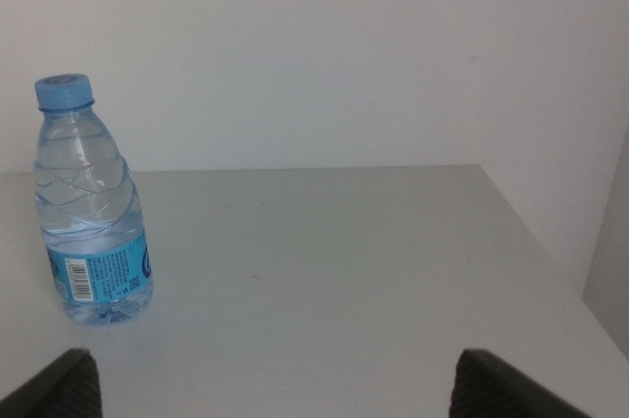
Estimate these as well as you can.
If only a small saucer is free to put one down on, which would fit on it less easily, the bottle located at 89,214 or the cap located at 63,90?
Answer:
The bottle.
If the bottle located at 89,214 and the cap located at 63,90 were each laid flat in a case, which would need the longer case, the bottle located at 89,214 or the cap located at 63,90?
Answer:
The bottle.
A hand reaching in from which edge of the photo is less likely to knock the cap located at 63,90, left or right?
Answer:
Right.
